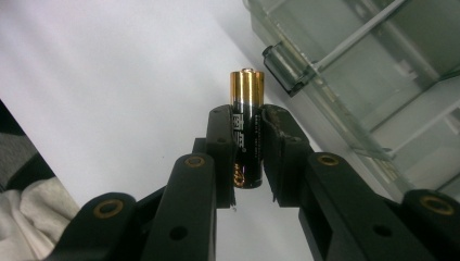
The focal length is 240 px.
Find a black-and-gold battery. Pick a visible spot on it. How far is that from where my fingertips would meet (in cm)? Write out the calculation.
Where the fingertips would meet: at (248, 144), depth ≈ 11.2 cm
Black-and-gold battery: at (246, 78), depth ≈ 8.4 cm
Forward = object depth - fingertip depth = 8.4 - 11.2 = -2.8 cm
Right of the fingertips ≈ -0.3 cm
Down from the fingertips ≈ -2.5 cm
Distance = √(forward² + right² + down²) = √((-2.8)² + (-0.3)² + (-2.5)²) = 3.8 cm
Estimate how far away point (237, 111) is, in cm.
9.0
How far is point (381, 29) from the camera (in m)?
0.136
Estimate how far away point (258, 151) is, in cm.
9.8
